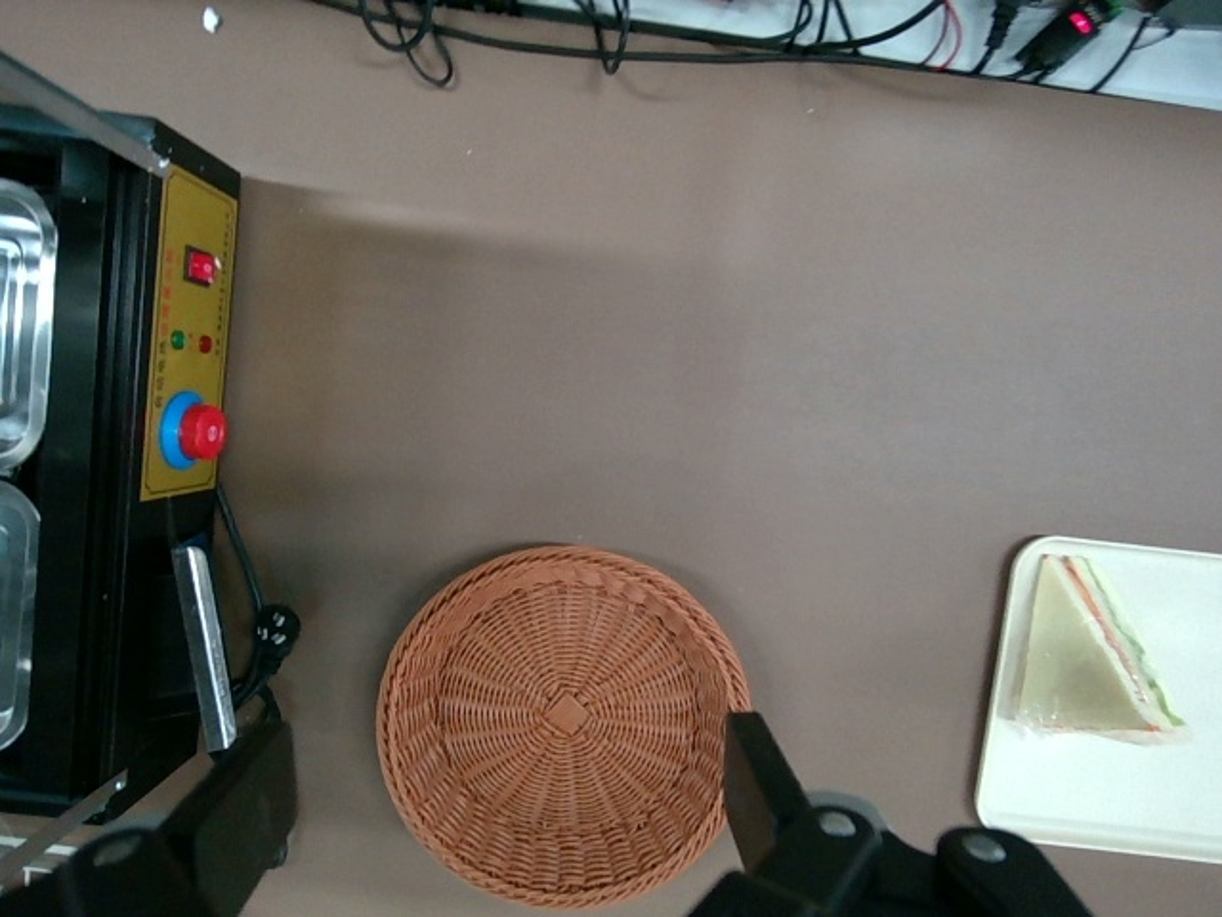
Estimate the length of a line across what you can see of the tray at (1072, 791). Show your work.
Physical size ≈ 26.5 cm
Opposite edges: (1096, 849), (1131, 545)
Apparent size = √((1131 - 1096)² + (849 - 545)²) = 306 px
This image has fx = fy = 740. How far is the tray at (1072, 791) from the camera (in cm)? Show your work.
Depth = focal length × physical size / apparent size = 740 × 26.5 / 306 = 64.1 cm
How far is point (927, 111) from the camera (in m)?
0.595
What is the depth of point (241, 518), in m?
0.620
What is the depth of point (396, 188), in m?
0.601
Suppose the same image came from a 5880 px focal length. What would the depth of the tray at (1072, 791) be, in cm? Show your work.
Depth = focal length × physical size / apparent size = 5880 × 26.5 / 306 = 509.2 cm
